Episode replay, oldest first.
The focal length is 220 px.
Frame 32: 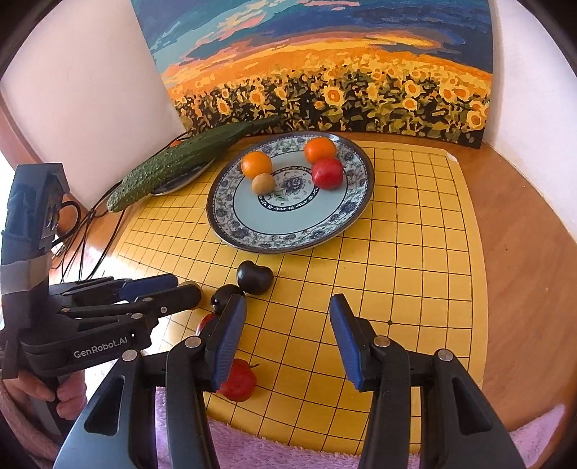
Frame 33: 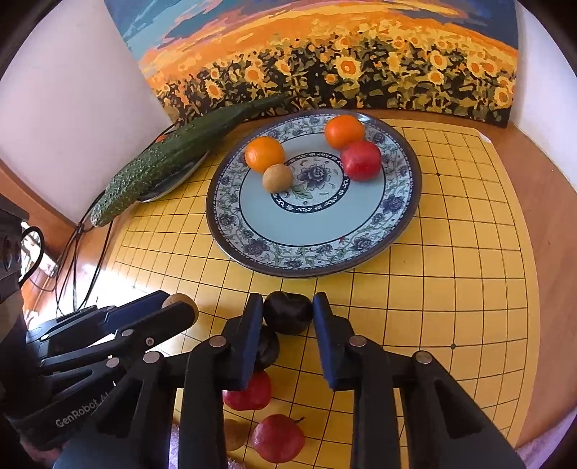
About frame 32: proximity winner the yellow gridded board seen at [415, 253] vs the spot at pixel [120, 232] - The yellow gridded board seen at [415, 253]
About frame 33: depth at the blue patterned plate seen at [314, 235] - 0.153 m
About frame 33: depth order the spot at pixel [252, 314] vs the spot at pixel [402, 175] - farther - The spot at pixel [402, 175]
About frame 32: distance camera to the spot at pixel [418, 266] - 0.156 m
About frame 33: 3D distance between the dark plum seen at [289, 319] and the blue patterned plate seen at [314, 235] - 0.062 m
